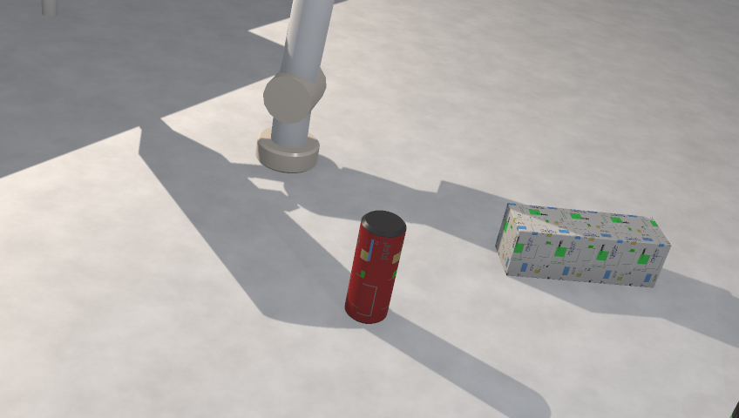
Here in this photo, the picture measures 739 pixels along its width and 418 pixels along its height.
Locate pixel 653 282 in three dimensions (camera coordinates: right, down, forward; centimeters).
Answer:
(39.7, 10.3, 120.1)

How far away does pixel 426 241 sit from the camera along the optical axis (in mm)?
1211

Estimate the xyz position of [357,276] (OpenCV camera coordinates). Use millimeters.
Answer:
(-14, 79, 1002)

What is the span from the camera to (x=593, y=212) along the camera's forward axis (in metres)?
1.21

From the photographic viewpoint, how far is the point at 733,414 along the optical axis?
0.85 metres

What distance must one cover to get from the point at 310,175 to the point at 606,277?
461 millimetres

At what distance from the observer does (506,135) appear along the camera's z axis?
155.9 cm

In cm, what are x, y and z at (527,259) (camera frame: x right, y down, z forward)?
(21.4, 6.9, 116.0)

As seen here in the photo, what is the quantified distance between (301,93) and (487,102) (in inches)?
21.46

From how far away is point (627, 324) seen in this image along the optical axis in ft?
3.68

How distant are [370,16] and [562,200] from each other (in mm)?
811

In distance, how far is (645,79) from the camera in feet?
6.36

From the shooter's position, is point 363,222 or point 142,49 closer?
point 363,222

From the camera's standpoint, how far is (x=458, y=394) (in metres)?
0.96

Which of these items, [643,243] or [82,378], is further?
[643,243]

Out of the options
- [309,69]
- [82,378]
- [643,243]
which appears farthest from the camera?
[309,69]

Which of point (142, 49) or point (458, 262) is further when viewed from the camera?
point (142, 49)

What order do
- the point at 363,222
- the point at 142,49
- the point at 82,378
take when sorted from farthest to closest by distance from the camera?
the point at 142,49 → the point at 363,222 → the point at 82,378

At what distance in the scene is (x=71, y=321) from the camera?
0.95 meters

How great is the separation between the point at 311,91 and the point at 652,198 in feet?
2.01

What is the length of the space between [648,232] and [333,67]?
0.75 metres

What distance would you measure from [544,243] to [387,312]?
0.25 meters

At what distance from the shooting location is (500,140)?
1.54 meters
